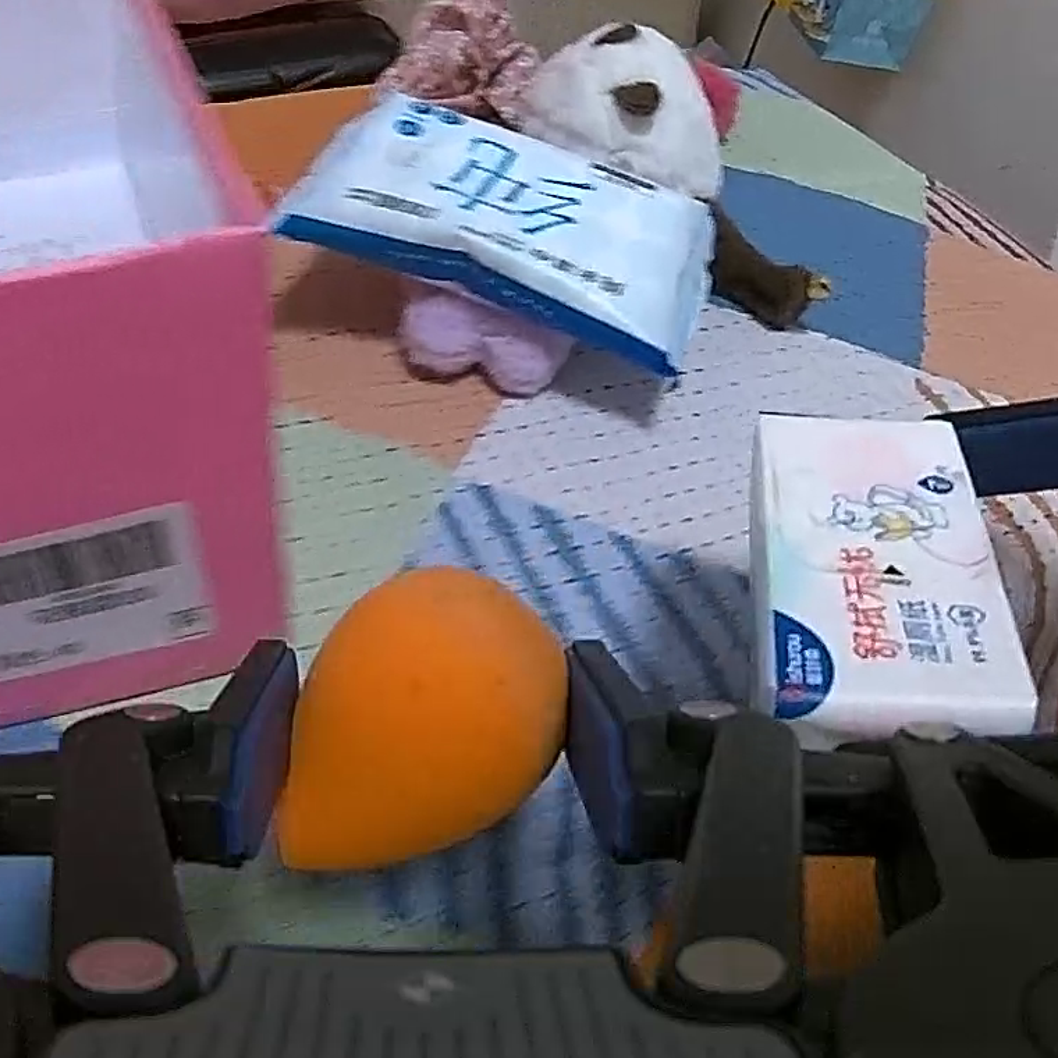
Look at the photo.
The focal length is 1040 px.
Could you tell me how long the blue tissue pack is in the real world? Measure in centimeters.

The physical length of the blue tissue pack comes to roughly 12.4 centimetres.

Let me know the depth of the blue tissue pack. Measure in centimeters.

In this image, the depth of the blue tissue pack is roughly 29.0 centimetres.

